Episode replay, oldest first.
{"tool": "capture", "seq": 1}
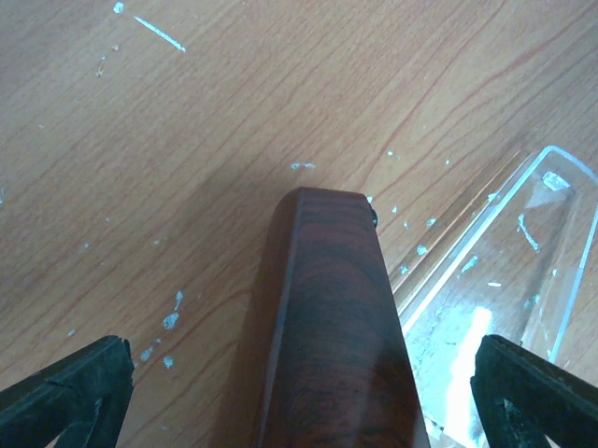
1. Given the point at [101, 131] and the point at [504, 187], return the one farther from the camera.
the point at [504, 187]
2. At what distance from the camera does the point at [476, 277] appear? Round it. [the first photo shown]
7 in
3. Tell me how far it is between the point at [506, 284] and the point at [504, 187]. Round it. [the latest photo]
2 in
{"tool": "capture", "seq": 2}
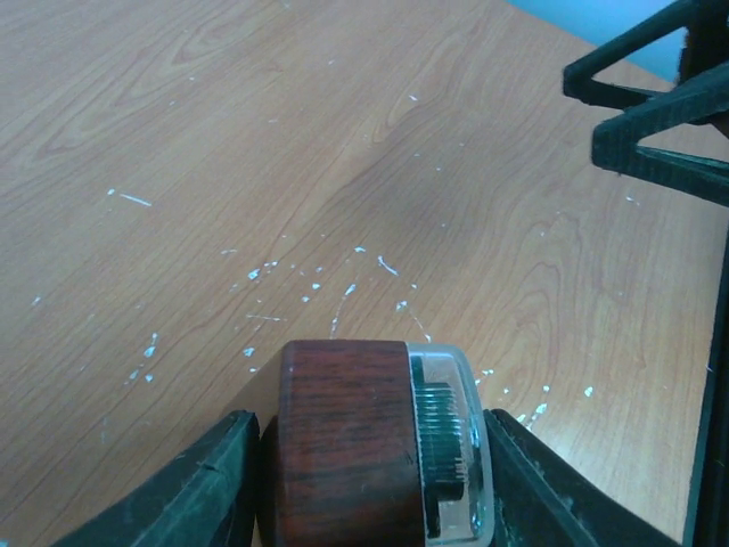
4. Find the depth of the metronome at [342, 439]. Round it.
3 in
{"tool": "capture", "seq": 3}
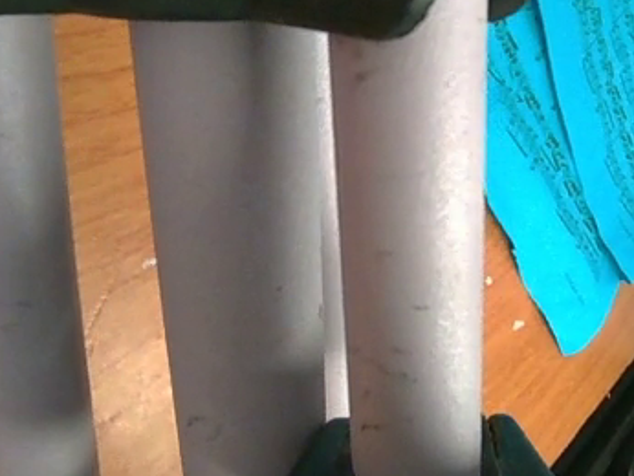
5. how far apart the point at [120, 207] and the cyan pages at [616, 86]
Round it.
11 in
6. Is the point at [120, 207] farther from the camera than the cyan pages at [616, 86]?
no
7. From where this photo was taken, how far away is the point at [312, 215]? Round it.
3 in
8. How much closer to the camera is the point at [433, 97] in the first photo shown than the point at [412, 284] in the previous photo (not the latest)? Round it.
6 in
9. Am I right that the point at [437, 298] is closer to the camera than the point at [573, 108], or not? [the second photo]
yes
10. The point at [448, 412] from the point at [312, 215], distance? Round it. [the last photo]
1 in
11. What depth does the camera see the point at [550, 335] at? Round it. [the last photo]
13 in
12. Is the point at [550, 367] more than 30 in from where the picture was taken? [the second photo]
no
